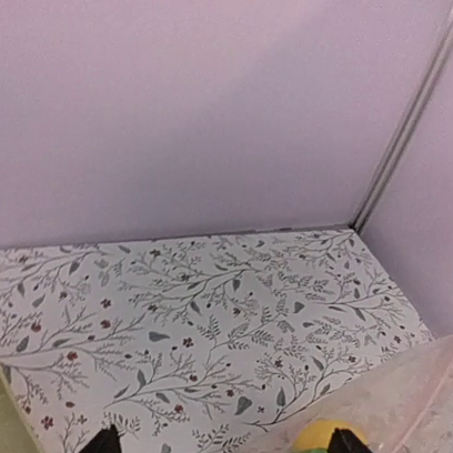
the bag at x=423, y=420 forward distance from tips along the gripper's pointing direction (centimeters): 8.4
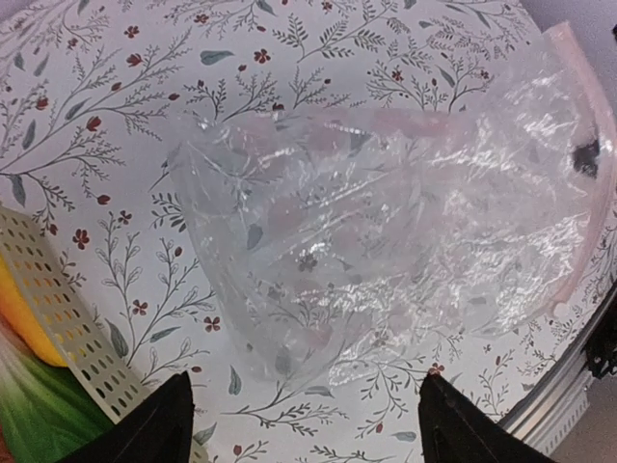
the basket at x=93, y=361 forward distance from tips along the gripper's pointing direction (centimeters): 6.3
